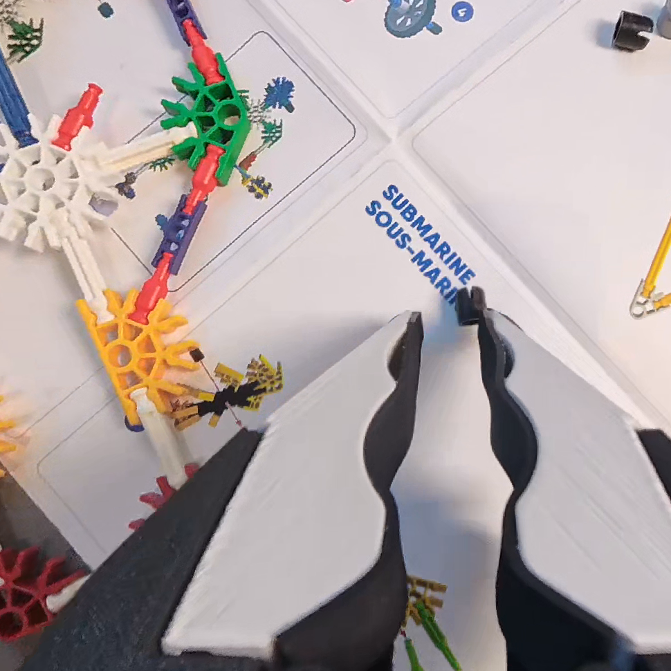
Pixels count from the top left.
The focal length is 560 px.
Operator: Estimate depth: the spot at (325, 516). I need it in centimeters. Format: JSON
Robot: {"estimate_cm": 7.9}
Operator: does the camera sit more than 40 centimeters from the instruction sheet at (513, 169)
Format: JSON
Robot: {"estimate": false}
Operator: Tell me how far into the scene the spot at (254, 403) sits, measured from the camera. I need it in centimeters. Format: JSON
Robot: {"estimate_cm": 16.8}
